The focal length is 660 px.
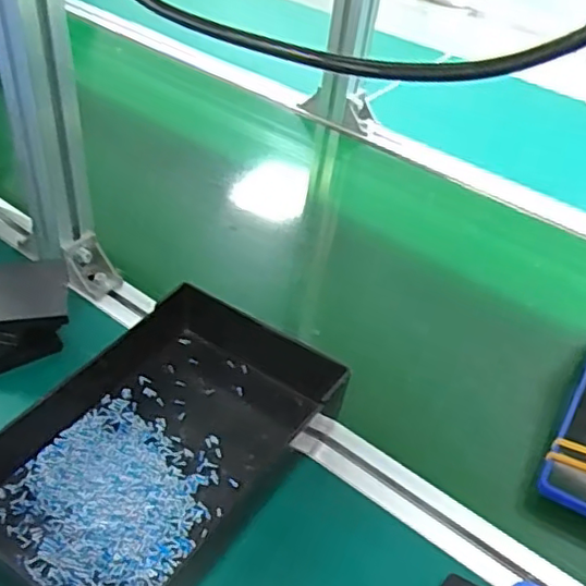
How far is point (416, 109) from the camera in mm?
1138

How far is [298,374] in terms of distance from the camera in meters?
0.538

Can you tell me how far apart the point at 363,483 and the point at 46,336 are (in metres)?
0.284

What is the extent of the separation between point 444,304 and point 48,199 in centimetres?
40.2

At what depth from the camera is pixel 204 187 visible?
88.9 centimetres

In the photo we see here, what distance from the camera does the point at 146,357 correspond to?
0.526 meters

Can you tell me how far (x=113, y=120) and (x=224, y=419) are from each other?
0.499 m

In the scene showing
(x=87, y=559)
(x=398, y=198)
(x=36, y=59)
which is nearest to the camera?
(x=87, y=559)

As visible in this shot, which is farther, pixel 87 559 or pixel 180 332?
pixel 180 332

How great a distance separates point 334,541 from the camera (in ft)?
1.422

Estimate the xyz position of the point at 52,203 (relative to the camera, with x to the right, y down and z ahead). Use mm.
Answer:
(-207, -76, 569)

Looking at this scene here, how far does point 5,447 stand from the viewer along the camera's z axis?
42.0cm

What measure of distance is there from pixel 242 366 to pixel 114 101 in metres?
0.487

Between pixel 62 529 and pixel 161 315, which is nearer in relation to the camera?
pixel 62 529

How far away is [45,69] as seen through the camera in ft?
1.665

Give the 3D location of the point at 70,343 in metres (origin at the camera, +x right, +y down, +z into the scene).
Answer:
(-0.193, 0.044, 0.559)

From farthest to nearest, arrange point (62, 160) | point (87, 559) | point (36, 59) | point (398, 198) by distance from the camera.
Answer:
point (398, 198)
point (62, 160)
point (36, 59)
point (87, 559)

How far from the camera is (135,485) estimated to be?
44.4cm

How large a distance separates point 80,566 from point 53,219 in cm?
30.8

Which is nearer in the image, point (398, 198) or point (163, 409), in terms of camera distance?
point (163, 409)

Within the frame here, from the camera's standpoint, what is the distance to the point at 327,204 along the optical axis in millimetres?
973

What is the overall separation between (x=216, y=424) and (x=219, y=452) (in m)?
0.026

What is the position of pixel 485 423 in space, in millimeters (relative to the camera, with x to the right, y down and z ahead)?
(156, 108, 549)
